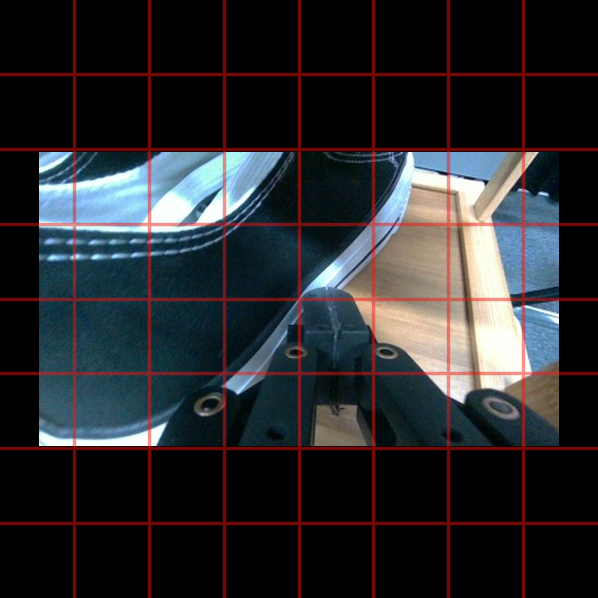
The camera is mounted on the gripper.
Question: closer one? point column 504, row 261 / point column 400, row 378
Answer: Point column 400, row 378

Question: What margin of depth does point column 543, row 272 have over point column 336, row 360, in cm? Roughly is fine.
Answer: 122 centimetres

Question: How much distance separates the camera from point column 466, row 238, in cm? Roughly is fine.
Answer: 16 centimetres

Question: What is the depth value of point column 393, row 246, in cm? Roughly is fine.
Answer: 16 centimetres

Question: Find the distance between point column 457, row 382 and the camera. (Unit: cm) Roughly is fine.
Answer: 11 centimetres

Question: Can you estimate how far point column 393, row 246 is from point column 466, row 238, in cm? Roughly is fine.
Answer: 5 centimetres

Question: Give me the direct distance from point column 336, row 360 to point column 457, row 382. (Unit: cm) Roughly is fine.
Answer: 6 centimetres

